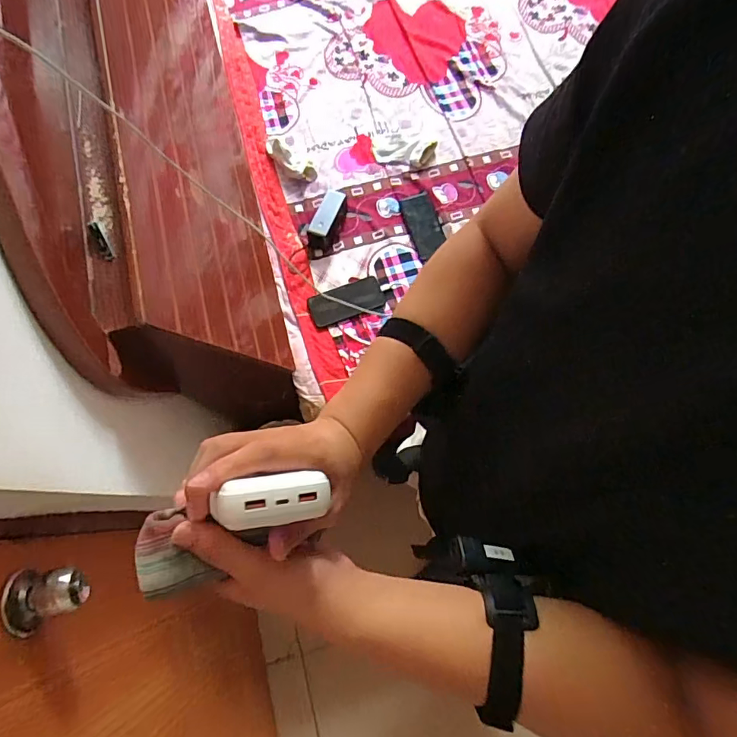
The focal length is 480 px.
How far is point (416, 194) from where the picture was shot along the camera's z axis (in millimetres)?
1150

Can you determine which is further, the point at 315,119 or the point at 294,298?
the point at 315,119

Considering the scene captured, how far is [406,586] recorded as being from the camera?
1.182 ft

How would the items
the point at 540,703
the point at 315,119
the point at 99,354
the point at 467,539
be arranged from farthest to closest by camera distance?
the point at 315,119 > the point at 99,354 > the point at 467,539 > the point at 540,703

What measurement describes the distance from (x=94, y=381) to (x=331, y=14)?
124.4cm

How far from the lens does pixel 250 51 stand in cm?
127.0

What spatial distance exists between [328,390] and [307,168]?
0.546m

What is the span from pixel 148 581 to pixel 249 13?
1514mm

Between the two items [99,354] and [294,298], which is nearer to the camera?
[99,354]

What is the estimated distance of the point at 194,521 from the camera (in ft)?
1.041

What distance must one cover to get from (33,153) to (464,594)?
760mm

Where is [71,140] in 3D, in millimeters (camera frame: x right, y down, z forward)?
(-453, -347, 727)

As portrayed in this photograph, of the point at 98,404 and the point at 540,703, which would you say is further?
the point at 98,404

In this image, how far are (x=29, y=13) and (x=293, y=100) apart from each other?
1.916 feet

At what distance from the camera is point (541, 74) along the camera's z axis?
125.8 cm

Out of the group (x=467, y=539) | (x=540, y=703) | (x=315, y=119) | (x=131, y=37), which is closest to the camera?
(x=540, y=703)

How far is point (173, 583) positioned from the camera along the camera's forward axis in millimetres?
314

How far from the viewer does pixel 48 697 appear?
544mm

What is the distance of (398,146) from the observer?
46.70 inches

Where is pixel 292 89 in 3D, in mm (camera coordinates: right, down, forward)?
(-198, -725, 1241)

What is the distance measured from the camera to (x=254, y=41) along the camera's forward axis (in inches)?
50.32

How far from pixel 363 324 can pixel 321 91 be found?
66.7cm

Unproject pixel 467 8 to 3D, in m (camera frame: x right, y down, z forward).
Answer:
(0.279, -1.013, 1.345)
